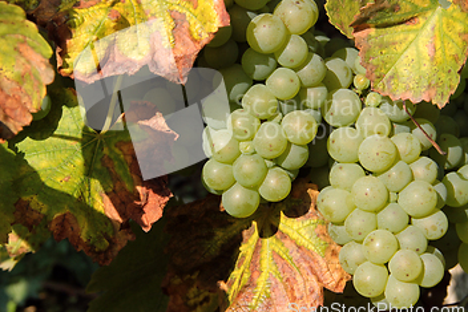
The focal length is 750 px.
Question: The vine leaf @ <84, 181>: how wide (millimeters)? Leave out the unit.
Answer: 76

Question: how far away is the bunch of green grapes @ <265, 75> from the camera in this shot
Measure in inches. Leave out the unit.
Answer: 13.6

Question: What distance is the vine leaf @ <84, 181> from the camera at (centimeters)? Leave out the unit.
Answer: 35.1

